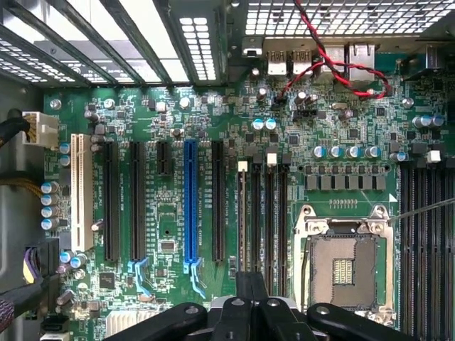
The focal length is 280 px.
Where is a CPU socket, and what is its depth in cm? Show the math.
Location: (343, 270)
Edges: (293, 264), (392, 264)
Span in the image = 392 − 293 = 99 px
Actual span ≈ 7.7 cm
Depth = focal length × actual span / span in the image = 280 × 7.7 / 99 = 21.8 cm
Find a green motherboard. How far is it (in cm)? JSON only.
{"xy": [170, 234], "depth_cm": 21.7}
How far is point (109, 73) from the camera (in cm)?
19.4
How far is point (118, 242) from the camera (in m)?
0.216
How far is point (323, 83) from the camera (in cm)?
21.3
